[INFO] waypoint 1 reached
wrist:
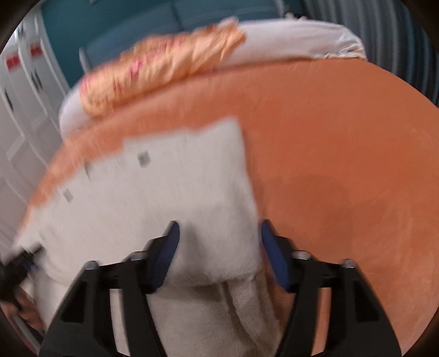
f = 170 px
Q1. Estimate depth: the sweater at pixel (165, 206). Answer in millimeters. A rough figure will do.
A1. around 162 mm

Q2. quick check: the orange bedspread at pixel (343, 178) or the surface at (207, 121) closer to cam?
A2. the orange bedspread at pixel (343, 178)

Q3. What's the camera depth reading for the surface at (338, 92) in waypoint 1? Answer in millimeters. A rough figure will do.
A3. around 258 mm

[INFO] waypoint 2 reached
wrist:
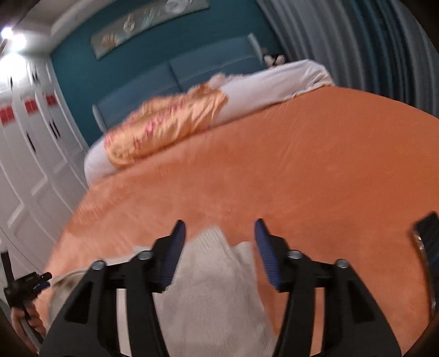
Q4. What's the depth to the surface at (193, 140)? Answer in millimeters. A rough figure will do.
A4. around 748 mm

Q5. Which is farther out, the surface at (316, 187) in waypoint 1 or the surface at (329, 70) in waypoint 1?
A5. the surface at (329, 70) in waypoint 1

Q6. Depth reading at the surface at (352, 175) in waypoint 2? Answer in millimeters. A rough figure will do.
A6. around 238 mm

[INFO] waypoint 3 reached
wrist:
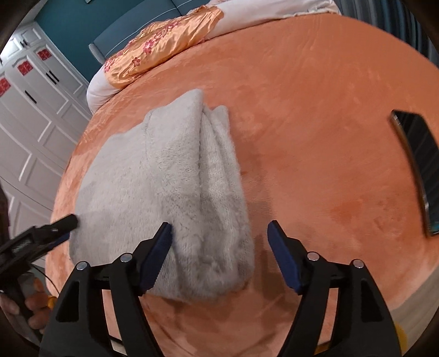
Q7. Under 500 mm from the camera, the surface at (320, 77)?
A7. yes

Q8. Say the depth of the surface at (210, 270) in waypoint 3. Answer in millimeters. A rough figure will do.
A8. around 102 mm

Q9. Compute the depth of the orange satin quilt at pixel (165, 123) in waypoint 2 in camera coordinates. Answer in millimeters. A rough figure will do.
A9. around 782 mm

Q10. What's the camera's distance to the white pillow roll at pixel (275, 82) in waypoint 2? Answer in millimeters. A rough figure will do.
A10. around 740 mm

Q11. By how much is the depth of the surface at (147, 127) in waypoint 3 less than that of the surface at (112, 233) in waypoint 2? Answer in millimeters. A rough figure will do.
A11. 201 mm

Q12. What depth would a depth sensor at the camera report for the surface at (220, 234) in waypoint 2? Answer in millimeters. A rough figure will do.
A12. around 251 mm

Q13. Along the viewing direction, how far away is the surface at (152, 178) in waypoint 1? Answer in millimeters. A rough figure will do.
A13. around 196 mm

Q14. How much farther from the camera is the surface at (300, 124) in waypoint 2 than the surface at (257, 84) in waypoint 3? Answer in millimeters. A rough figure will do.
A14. 228 mm

